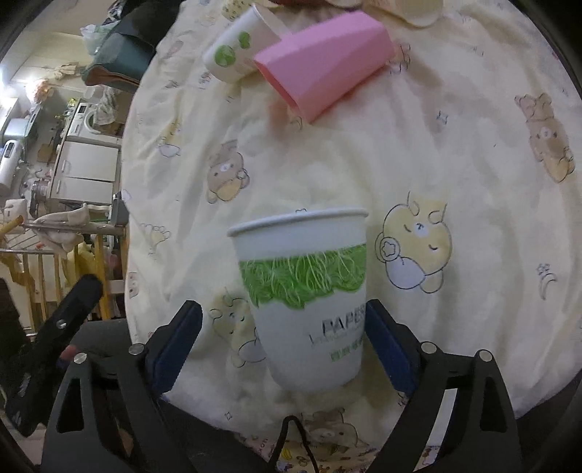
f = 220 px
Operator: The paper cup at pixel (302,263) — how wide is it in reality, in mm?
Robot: Around 52 millimetres, I'd say.
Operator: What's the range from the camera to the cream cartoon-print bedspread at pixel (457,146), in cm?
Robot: Maybe 9.7 centimetres.
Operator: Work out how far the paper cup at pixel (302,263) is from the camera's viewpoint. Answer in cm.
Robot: Around 8.2 centimetres.
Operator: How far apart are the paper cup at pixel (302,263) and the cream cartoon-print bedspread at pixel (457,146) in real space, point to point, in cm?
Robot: About 12.2 centimetres, straight-line.
